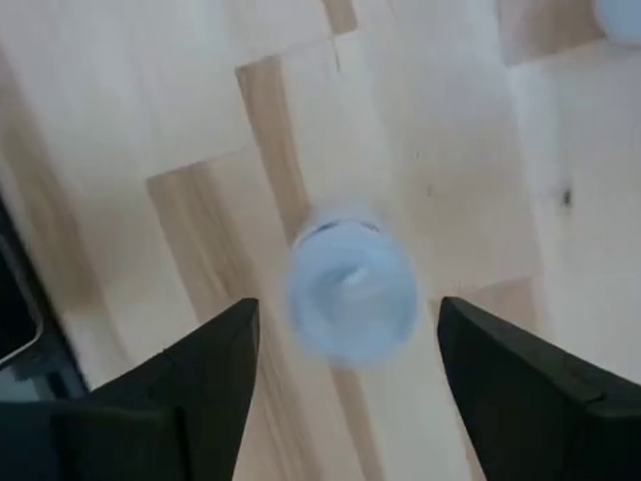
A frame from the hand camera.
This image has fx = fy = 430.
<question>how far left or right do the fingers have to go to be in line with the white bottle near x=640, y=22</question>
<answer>Right by 93 millimeters</answer>
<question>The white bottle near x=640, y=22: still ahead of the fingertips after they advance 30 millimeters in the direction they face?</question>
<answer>Yes</answer>
